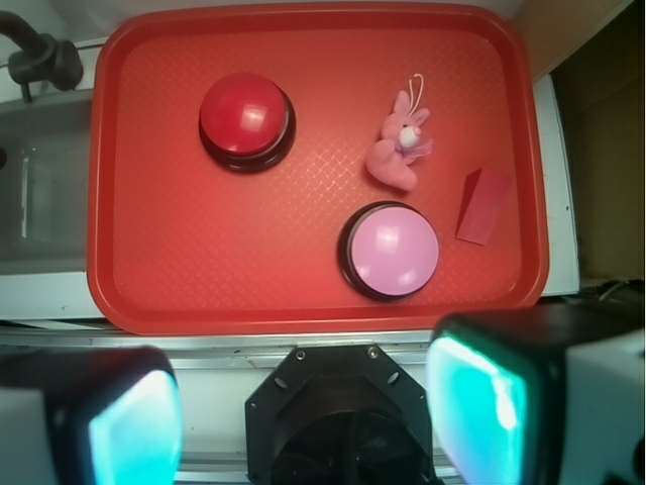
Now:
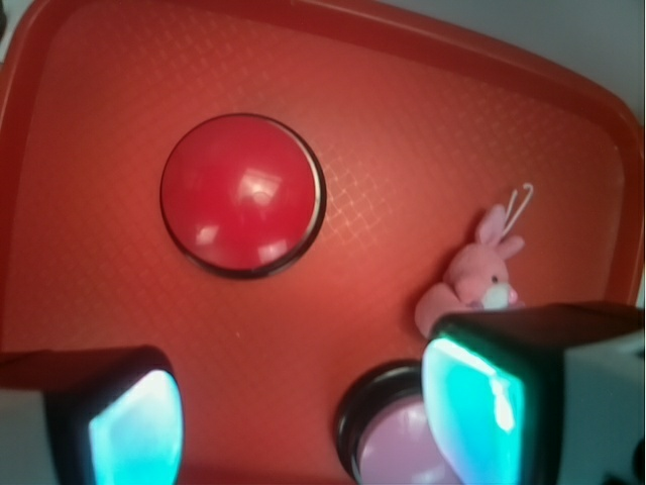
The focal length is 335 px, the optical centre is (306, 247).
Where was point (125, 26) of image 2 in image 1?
[162, 53]
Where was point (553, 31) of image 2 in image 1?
out of view
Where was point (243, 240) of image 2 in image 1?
[249, 136]
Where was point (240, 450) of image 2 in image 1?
[277, 284]
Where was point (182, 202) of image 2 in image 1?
[212, 125]
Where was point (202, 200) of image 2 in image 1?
[223, 120]
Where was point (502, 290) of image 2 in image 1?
[407, 128]
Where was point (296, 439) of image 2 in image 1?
[312, 270]
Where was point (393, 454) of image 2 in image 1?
[370, 247]
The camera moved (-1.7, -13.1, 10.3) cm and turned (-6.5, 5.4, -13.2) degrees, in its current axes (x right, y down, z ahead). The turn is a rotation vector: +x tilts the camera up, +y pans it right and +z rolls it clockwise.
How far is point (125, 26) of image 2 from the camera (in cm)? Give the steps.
Match in image 1: (162, 53)
Lens distortion: too large to triangulate
Estimated depth ≈ 17.5 cm
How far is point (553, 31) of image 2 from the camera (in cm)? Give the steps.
Match in image 1: out of view, so can't triangulate
Estimated depth ≈ 16.9 cm
